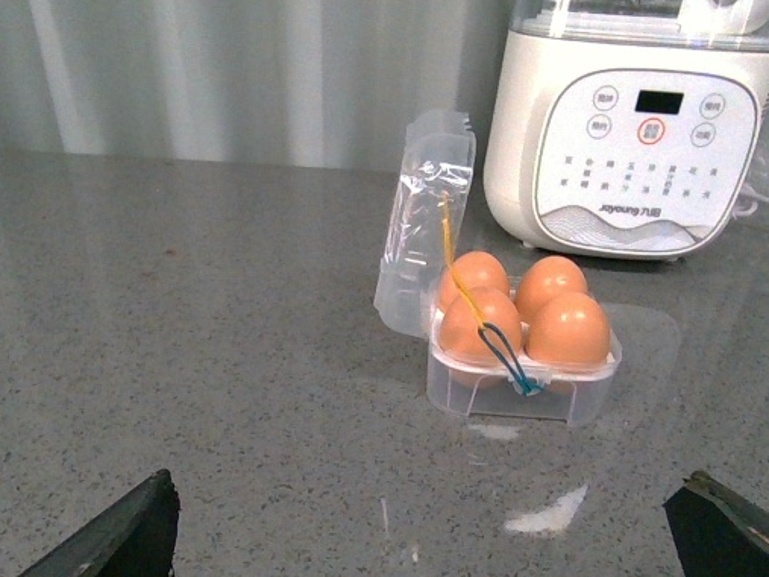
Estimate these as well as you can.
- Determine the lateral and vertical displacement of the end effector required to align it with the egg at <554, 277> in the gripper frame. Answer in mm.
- 95 mm to the right; 57 mm down.
